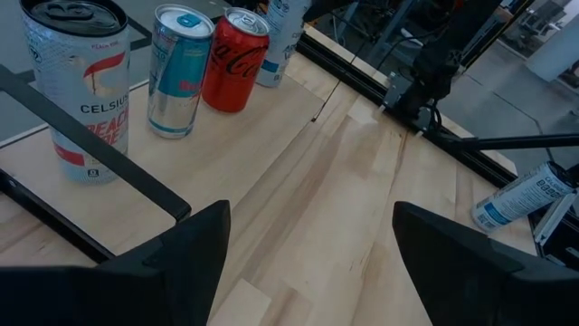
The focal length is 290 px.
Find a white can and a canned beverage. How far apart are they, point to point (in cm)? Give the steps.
White can: at (547, 184), depth ~ 46.3 cm
Canned beverage: at (184, 27), depth ~ 25.8 cm
Difference in the image plane ~ 52.7 cm
Depth difference = 46.3 - 25.8 = 20.5 cm
Straight-line distance = sqrt(difference in the image plane**2 + depth difference**2) = sqrt(52.7**2 + 20.5**2) = 56.5 cm
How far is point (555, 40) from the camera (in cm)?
424.5
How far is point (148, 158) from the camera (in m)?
0.317
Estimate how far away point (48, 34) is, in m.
0.165
